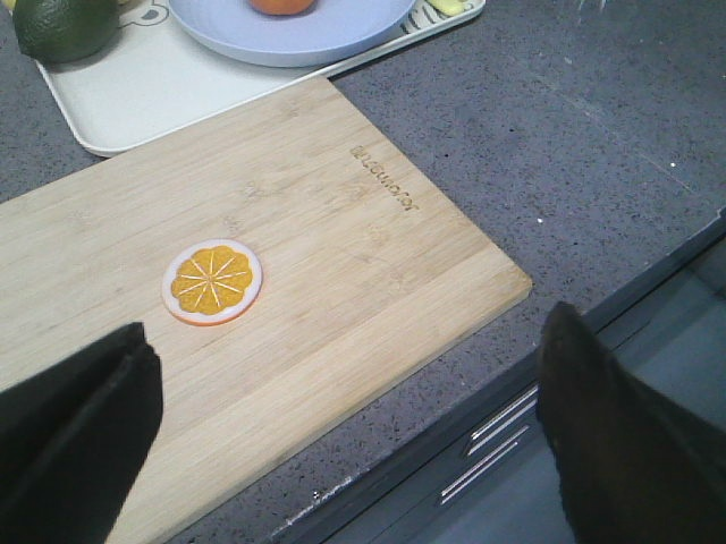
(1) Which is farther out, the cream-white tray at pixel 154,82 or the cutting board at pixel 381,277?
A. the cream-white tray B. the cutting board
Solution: A
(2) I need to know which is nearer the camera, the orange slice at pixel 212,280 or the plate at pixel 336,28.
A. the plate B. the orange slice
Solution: B
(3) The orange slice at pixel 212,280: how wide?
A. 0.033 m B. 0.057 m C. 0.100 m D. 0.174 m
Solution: B
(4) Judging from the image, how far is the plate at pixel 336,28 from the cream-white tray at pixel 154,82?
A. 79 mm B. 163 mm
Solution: B
